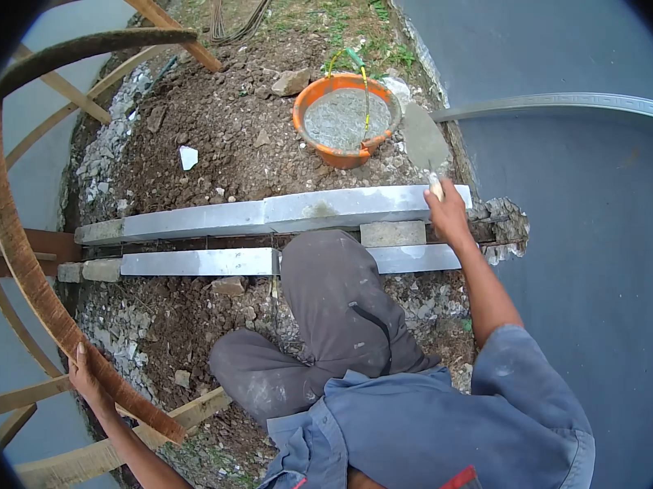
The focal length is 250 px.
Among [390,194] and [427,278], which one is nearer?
[390,194]

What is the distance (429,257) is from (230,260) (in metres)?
0.564

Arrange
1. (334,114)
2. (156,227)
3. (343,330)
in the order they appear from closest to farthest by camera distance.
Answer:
1. (343,330)
2. (334,114)
3. (156,227)

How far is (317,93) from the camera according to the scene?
0.634 m

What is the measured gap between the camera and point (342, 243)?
478 millimetres

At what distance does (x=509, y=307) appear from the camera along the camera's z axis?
0.329 m

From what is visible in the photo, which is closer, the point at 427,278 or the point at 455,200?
the point at 455,200

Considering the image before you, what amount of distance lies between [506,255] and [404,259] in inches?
11.66

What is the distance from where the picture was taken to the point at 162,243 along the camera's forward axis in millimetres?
940

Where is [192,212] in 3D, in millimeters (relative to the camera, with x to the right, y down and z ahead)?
(-433, -110, 732)

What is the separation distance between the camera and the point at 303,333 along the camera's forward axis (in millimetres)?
474

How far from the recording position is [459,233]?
0.404 m

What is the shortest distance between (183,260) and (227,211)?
0.663 feet

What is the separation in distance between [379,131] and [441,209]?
327 mm

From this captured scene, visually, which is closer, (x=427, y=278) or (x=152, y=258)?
(x=152, y=258)

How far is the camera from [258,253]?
0.682 m

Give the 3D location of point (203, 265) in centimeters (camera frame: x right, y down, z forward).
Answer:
(-36.0, 5.7, 67.1)

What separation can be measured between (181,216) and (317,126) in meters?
0.510

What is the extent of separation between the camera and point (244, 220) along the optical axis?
727 millimetres

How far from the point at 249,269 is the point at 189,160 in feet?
1.618

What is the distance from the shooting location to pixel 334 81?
0.624 m

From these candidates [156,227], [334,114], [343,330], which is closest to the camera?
[343,330]

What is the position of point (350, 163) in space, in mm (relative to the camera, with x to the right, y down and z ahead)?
(72, -257, 767)
